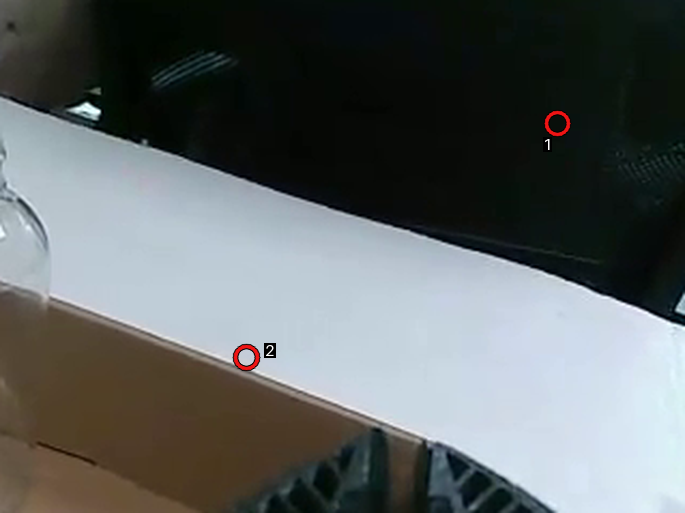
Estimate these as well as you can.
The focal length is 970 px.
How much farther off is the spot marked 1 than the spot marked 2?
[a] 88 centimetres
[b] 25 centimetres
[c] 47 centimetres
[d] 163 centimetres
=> [b] 25 centimetres
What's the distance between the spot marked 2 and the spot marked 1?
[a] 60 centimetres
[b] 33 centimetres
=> [b] 33 centimetres
